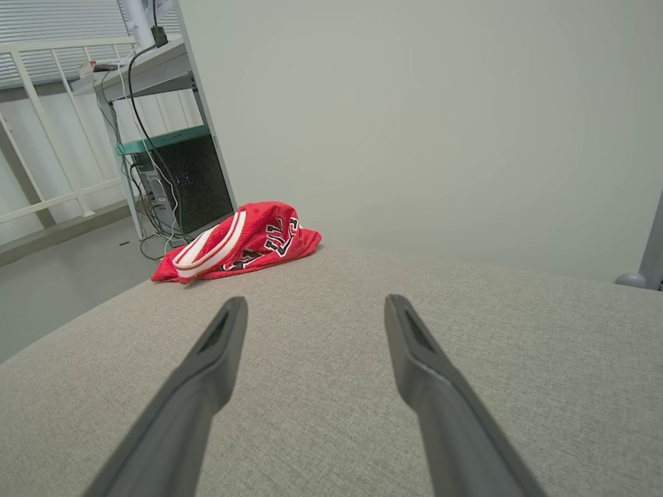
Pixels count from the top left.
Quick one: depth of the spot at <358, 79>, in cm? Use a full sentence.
The spot at <358, 79> lies at roughly 67.1 centimeters from the camera.
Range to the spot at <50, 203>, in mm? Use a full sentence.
From the lens, the spot at <50, 203> is about 2315 millimeters away.
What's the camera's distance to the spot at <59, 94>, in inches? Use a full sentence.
The depth of the spot at <59, 94> is 89.0 inches.
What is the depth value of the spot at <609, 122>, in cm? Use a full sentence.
The estimated depth of the spot at <609, 122> from the camera is 48.7 centimeters.
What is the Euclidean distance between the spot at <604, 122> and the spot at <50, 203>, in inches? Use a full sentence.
The distance separating the spot at <604, 122> and the spot at <50, 203> is roughly 118.6 inches.
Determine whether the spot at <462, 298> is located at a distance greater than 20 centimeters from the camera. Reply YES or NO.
YES
